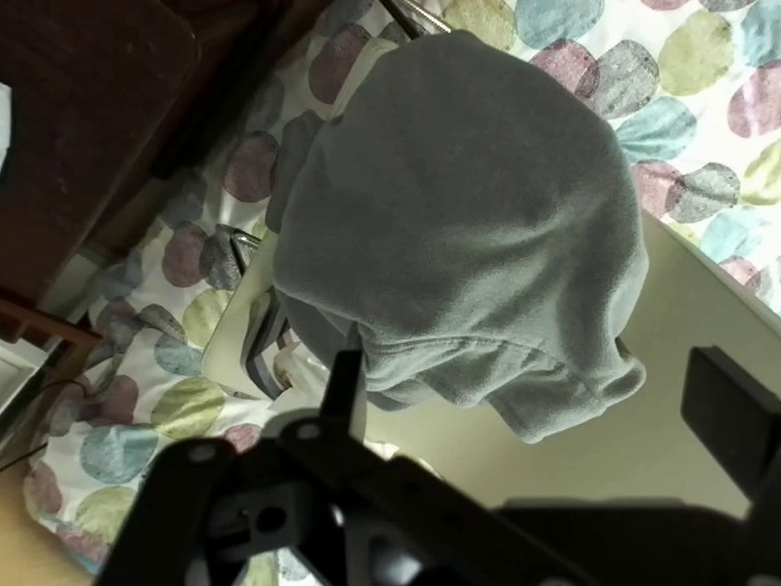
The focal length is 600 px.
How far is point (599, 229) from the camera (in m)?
0.329
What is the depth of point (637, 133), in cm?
105.7
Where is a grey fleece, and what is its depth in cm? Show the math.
Location: (461, 245)
Endpoints: (279, 232), (641, 240)
Apparent size = sqrt((641 - 279)**2 + (240 - 232)**2) = 362 px
Real size ~ 21.0 cm
Distance from the camera = focal length * real size / apparent size = 600 * 21.0 / 362 = 34.8 cm
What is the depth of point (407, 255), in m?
0.331
